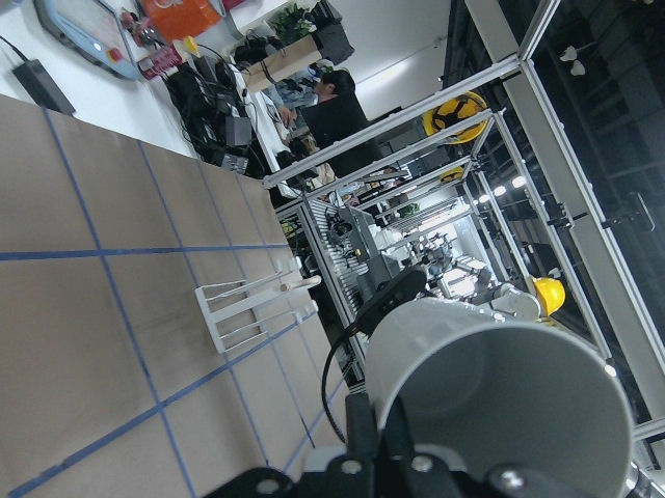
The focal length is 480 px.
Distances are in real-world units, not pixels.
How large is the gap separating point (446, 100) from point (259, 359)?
3.432 ft

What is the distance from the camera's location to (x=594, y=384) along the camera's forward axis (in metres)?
0.159

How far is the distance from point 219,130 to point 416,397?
1350 mm

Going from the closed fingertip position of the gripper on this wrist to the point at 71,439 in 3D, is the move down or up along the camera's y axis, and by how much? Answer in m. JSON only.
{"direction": "down", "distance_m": 0.152}

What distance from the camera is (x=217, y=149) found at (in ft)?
4.621

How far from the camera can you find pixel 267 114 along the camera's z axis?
2.532 meters

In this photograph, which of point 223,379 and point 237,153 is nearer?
point 223,379

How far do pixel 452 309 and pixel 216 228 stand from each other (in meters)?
1.008

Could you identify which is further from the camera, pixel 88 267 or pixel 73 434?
pixel 88 267

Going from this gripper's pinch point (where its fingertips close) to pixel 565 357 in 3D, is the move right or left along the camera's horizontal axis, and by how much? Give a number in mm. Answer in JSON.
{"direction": "right", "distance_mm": 68}

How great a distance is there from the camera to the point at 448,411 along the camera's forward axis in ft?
0.715

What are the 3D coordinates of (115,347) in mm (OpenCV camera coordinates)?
(-300, 134, 651)

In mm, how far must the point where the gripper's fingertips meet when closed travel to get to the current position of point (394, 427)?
29

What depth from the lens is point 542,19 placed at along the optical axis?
1238 mm

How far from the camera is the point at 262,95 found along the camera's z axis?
2632 mm

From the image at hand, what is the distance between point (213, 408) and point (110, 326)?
0.246 metres

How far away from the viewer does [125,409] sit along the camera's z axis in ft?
2.041

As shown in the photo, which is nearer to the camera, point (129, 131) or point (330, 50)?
point (129, 131)

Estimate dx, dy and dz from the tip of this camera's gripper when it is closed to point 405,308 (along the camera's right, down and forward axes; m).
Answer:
(0.018, -0.032, 0.047)

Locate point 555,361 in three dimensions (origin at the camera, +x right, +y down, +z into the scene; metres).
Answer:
(0.079, 0.041, 0.174)

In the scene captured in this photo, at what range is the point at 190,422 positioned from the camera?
73.8 centimetres

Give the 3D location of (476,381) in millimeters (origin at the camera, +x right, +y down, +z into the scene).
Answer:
(63, 61, 218)

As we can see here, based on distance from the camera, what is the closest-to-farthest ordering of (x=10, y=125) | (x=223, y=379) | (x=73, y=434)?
(x=73, y=434), (x=10, y=125), (x=223, y=379)

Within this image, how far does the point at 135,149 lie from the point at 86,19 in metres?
0.460

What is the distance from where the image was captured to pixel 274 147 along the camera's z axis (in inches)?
94.16

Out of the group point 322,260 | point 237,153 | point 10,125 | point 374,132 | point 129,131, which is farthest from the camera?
point 322,260

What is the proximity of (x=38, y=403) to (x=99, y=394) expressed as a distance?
0.087 m
